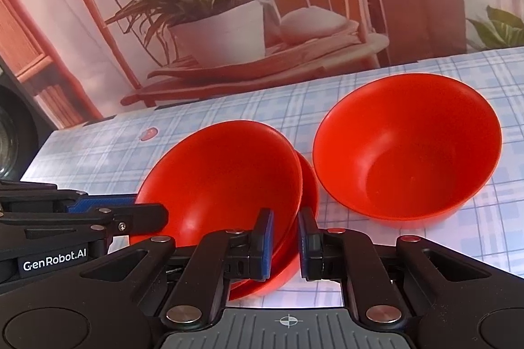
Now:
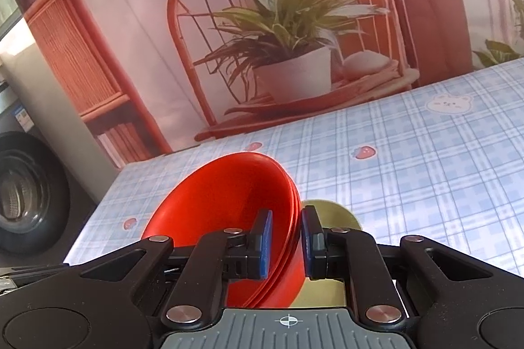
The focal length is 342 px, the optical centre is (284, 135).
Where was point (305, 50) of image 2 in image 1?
[228, 5]
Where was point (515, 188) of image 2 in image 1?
hidden
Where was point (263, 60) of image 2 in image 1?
[178, 18]
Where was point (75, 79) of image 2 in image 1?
[3, 41]
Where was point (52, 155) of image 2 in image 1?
[20, 102]
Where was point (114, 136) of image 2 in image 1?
[47, 98]
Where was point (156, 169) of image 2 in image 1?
[68, 146]
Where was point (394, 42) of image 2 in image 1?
out of view
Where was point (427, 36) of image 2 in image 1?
out of view
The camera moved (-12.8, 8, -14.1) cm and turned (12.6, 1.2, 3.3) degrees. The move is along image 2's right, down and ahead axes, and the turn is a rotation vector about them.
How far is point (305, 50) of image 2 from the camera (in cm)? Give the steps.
Same point in image 1: (228, 5)
Lens distortion: too large to triangulate
Estimated depth ≈ 59.6 cm
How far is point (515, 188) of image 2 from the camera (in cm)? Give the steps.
Same point in image 1: hidden, so can't triangulate
Estimated depth ≈ 27.6 cm
